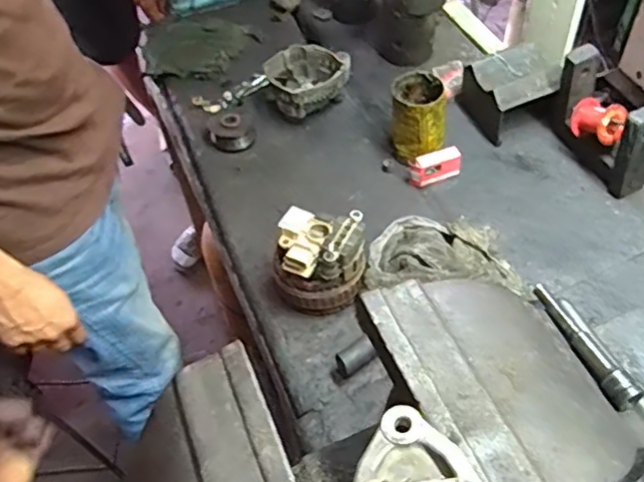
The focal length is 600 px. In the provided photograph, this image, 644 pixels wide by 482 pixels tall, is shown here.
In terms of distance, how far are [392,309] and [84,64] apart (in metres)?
0.68

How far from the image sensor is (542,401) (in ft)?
1.25

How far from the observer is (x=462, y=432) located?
13.97 inches

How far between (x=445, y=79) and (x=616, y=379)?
26.05 inches

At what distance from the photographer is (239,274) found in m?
0.83

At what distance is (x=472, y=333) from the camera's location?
0.41 metres

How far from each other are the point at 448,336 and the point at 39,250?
660 mm

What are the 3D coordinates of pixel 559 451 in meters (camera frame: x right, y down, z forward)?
(0.151, 0.134, 0.354)

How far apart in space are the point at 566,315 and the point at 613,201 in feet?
1.35

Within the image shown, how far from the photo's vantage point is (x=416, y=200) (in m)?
0.87

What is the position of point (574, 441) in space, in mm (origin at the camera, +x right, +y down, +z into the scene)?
(165, 130, 362)

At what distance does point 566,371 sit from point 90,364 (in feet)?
2.71

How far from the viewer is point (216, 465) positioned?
1.187 ft

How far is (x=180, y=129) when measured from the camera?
1064mm

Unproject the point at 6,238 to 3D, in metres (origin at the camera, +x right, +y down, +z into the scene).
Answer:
(-0.405, 0.001, 0.853)

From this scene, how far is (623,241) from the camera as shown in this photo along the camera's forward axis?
0.78m

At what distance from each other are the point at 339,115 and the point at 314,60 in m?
0.12

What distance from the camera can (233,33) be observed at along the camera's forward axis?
3.889ft
